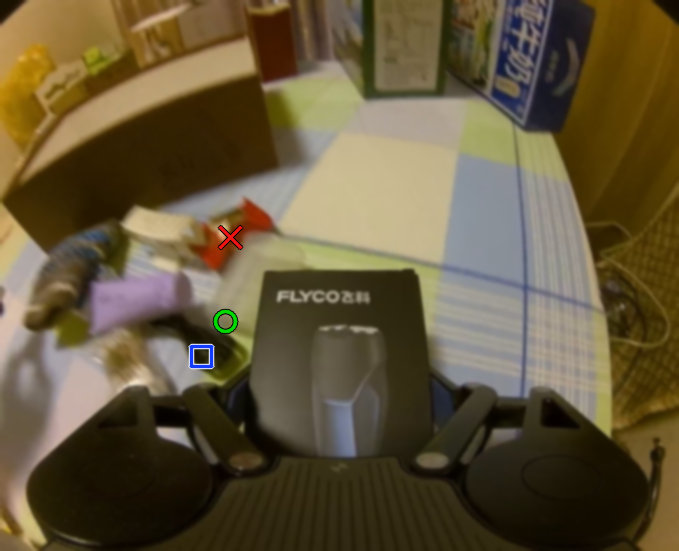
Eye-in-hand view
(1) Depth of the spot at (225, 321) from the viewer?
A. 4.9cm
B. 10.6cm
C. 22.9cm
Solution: C. 22.9cm
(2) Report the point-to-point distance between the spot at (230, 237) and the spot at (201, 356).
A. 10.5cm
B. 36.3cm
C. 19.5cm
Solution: A. 10.5cm
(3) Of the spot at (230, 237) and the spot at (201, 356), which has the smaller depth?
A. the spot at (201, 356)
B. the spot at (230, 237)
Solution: A. the spot at (201, 356)
